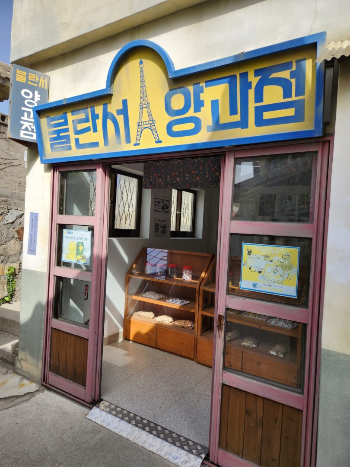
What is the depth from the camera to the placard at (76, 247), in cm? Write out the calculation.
Edge pixels: (76, 229), (76, 264)
Physical span across the line of sight ≈ 30.9 cm
Span in the image = 264 - 229 = 35 px
Focal length ≈ 310 px
Distance from the camera = focal length * physical span / span in the image = 310 * 30.9 / 35 = 273.7 cm
